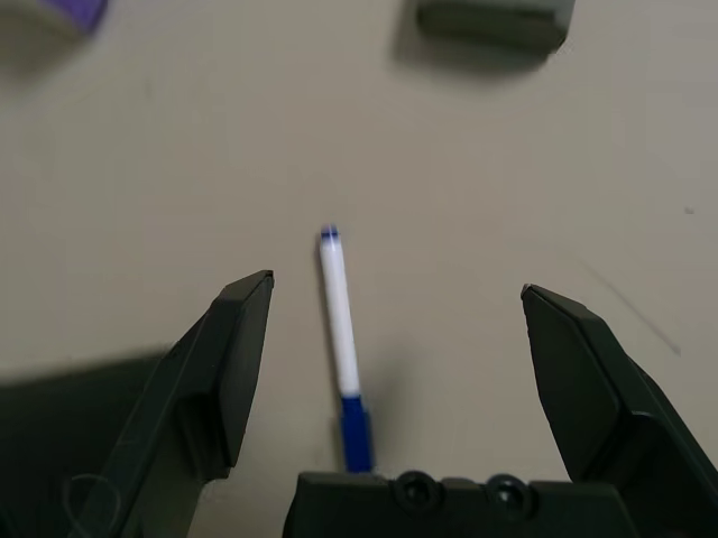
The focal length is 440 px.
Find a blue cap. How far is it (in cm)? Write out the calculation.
Location: (355, 419)
Edges: (342, 436), (370, 433)
Span in pixels = sqrt((370 - 342)^2 + (436 - 433)^2) = 28 px
Physical span: about 1.2 cm
Distance from the camera = focal length * physical span / span in pixels = 440 * 1.2 / 28 = 18.9 cm
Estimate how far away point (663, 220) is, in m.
0.178
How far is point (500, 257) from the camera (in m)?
0.187
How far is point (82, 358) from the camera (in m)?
0.214
